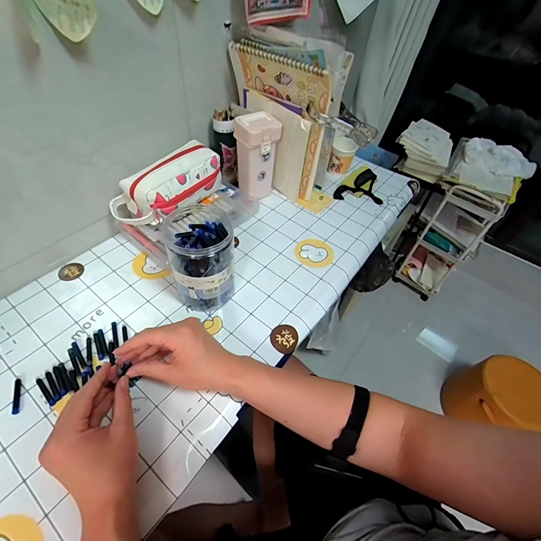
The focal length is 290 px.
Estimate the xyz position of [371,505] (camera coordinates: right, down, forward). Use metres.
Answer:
(0.145, 0.340, 0.425)

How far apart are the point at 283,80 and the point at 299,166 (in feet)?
0.542

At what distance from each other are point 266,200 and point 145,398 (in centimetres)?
49.3

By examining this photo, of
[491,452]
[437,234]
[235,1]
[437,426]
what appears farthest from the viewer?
[437,234]

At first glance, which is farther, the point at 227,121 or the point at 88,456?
the point at 227,121

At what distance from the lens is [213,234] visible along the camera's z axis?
0.441 metres

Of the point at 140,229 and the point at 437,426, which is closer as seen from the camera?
the point at 437,426

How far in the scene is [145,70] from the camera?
489 mm

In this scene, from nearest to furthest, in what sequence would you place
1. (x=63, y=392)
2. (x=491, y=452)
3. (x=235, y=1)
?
(x=491, y=452) < (x=63, y=392) < (x=235, y=1)

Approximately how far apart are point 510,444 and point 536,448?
0.74 inches

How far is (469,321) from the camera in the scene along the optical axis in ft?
5.069

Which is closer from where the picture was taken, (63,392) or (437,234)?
(63,392)

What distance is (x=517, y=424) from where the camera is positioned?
958mm

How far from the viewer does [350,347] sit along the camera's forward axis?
160.8cm

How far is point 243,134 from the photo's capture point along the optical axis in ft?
1.898

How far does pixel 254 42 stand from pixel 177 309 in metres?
0.510

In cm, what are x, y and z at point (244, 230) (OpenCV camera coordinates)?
(-5.7, -8.8, 63.9)

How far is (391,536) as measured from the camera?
0.369 metres

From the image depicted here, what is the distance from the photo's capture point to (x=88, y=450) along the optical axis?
298mm

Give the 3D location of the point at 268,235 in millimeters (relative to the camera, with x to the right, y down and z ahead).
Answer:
(-5, -76, 634)

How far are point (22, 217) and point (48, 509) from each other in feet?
1.271

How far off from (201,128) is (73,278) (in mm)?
395

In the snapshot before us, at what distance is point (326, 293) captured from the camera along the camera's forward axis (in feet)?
1.822
